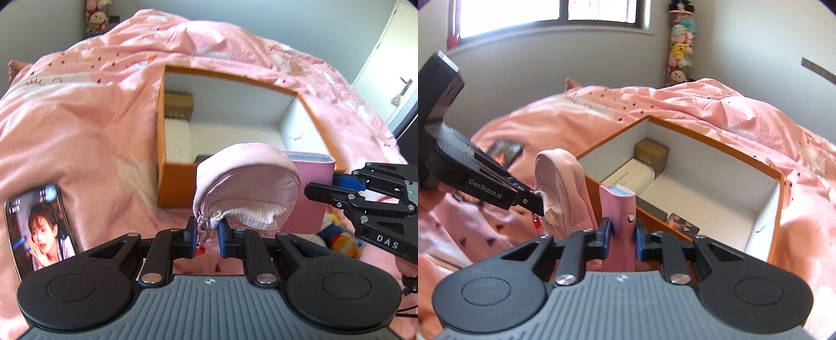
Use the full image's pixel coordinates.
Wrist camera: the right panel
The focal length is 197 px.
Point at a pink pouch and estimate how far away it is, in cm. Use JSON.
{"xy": [560, 183], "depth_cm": 15.8}
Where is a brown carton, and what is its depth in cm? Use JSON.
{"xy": [651, 154], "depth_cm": 38.1}
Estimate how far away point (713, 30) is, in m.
1.461
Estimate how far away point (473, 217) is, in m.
0.194
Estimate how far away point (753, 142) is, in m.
0.514
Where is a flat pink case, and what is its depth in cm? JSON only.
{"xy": [618, 222], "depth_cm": 12.7}
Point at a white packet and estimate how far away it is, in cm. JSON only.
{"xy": [629, 180], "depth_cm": 36.4}
